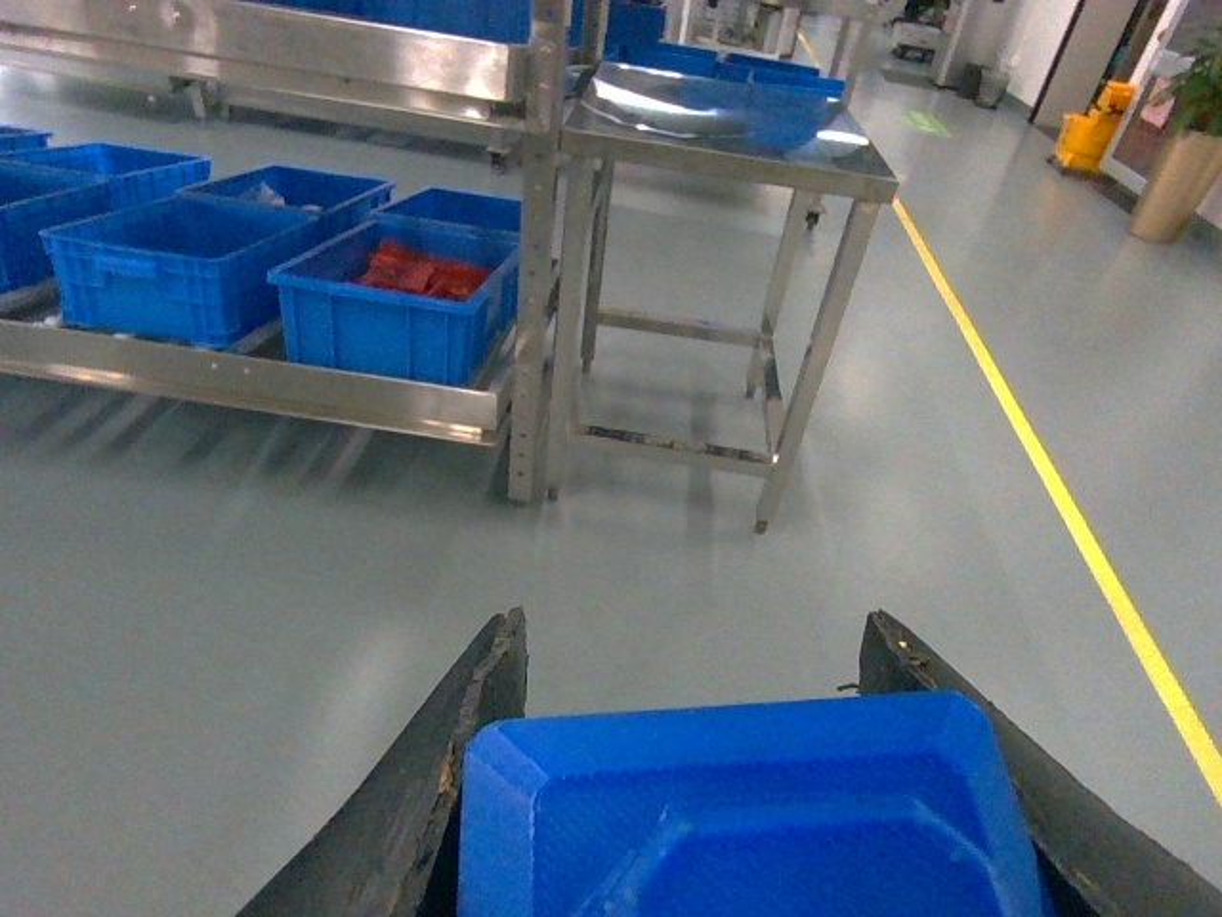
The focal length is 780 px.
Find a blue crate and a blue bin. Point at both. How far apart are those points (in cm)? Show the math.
Blue crate: pixel (340, 325), depth ~ 129.1 cm
Blue bin: pixel (871, 807), depth ~ 6.2 cm
Gap in the image plane ~ 57.6 cm
Depth gap = 129.1 - 6.2 = 122.9 cm
Total distance = sqrt(gap in the image plane**2 + depth gap**2) = sqrt(57.6**2 + 122.9**2) = 135.7 cm
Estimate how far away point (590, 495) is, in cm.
172.7
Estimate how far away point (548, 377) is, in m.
1.518
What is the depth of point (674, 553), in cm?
161.8
